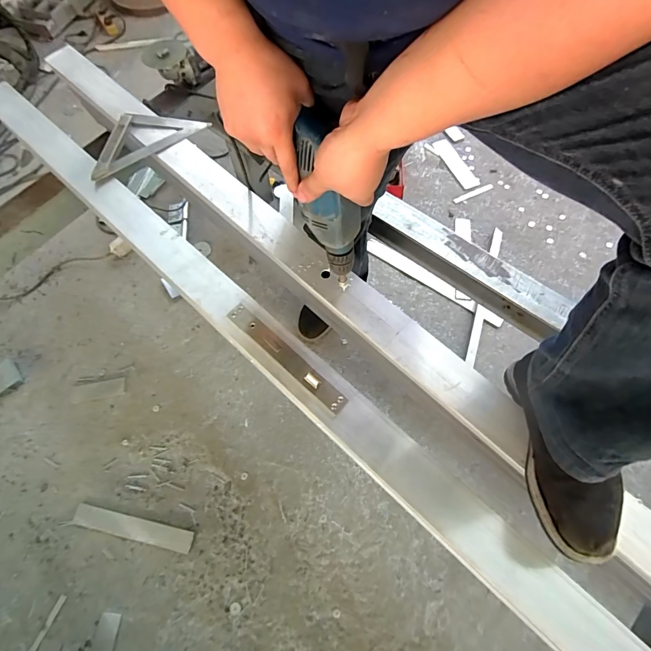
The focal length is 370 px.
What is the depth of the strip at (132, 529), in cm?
96.6
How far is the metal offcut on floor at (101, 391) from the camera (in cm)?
112.4
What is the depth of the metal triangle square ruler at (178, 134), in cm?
76.4
